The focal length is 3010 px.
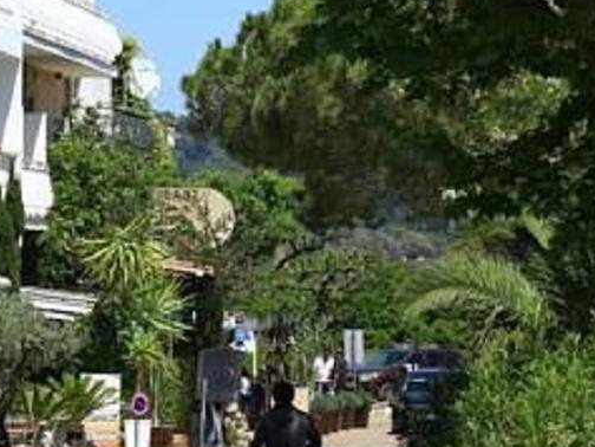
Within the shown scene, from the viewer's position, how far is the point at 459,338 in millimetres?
49059

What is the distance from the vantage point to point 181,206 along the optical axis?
6435 centimetres

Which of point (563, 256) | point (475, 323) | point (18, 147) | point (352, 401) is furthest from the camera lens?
point (352, 401)

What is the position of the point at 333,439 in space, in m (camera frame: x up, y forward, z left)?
(-4.99, 70.13, -0.83)

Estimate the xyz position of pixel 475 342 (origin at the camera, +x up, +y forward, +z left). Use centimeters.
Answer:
(-146, 3750, -219)

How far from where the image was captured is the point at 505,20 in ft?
77.7

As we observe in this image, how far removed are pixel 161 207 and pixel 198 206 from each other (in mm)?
3699

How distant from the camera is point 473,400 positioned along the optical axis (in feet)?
67.9

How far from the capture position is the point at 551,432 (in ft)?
51.6

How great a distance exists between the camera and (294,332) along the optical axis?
250 ft

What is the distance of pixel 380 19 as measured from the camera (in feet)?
77.7

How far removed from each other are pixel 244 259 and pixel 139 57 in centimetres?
815

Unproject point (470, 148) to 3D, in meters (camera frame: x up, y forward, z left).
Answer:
(0.84, 33.86, -1.93)

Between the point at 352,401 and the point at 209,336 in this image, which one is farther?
the point at 352,401

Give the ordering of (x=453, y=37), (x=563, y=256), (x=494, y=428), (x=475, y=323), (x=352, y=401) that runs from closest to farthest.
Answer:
(x=494, y=428), (x=453, y=37), (x=563, y=256), (x=475, y=323), (x=352, y=401)

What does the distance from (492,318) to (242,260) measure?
26749mm

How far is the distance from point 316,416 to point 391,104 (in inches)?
730

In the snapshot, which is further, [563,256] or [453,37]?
[563,256]

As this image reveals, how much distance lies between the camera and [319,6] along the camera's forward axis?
79.3ft

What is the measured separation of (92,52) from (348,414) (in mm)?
20821

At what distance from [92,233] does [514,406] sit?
3826cm

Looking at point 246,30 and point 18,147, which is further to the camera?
point 246,30

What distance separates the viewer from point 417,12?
24.1 m
